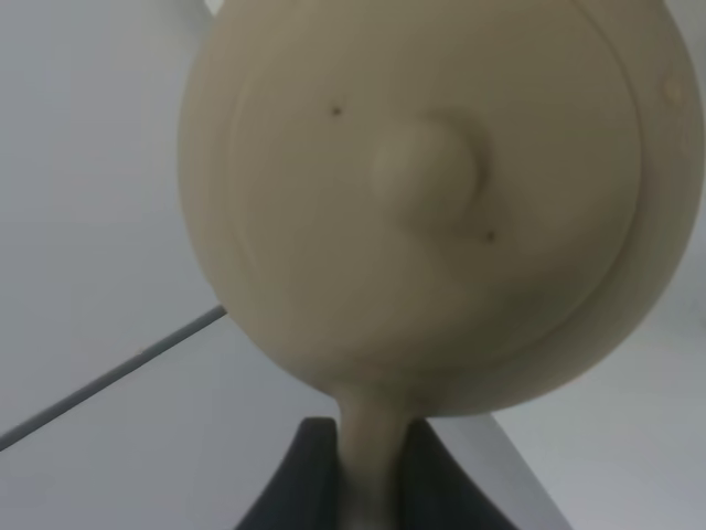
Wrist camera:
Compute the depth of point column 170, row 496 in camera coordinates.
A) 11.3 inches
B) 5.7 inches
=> A
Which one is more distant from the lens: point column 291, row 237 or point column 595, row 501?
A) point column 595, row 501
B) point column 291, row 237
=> A
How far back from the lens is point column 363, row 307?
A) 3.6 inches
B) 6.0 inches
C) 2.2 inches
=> A
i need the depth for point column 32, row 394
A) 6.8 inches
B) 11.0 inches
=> B
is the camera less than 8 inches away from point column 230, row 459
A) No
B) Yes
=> A
